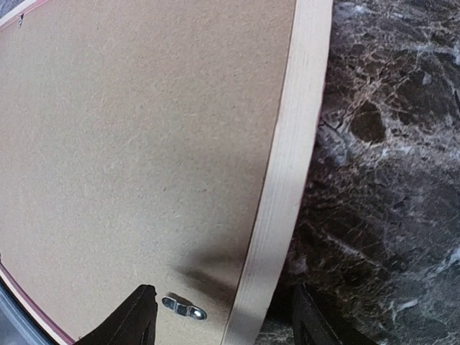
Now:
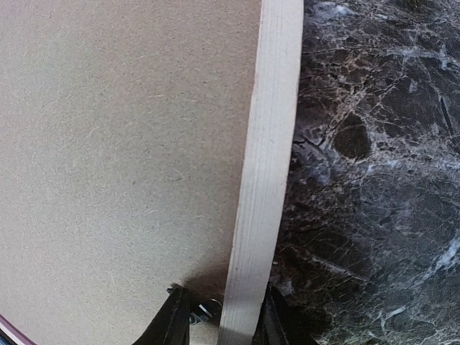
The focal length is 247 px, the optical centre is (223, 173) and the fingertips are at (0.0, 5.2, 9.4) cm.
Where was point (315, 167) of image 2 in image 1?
[332, 148]
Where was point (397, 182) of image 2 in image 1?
[410, 168]
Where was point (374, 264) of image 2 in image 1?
[386, 249]
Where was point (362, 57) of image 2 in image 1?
[378, 51]
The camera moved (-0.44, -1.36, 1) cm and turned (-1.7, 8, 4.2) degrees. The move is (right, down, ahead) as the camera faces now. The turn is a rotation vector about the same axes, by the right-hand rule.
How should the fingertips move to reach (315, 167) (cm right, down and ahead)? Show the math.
Match in image 1: (332, 148)
Lens distortion: small
Corrected for the turn = (332, 148) rotated by (1.7, -8, -4.2) degrees = (291, 136)
Shift in y = 136 − 167 = -31 px
Pixels from centre = 136 − 173 = -37 px
Depth = (focal length × move down − pixels from centre × move ahead) ÷ shift = (247 × (-1.36) − (-37) × 1) ÷ (-31) = (-335.92 − (-37)) ÷ (-31) = -298.92 ÷ (-31) = 9.6 cm
Right of the camera ≈ 3.8 cm
Down from the camera ≈ -0.2 cm
Offset = (right, down, depth) − fingertips = (3.8, -0.2, 9.6) − (0.0, 5.2, 9.4) = (3.8, -5.4, 0.2) cm
Would the fingertips close on that exact spot? no
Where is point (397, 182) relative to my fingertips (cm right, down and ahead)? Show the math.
Match in image 1: (410, 168)
Lens distortion: too large to triangulate
Depth by eye ≈ 8.3 cm
Right of the camera ≈ 7.0 cm
Down from the camera ≈ 0.4 cm
Offset = (right, down, depth) − fingertips = (7.0, 0.4, 8.3) − (0.0, 5.2, 9.4) = (7.0, -4.8, -1.1) cm
Would the fingertips close on that exact spot? no
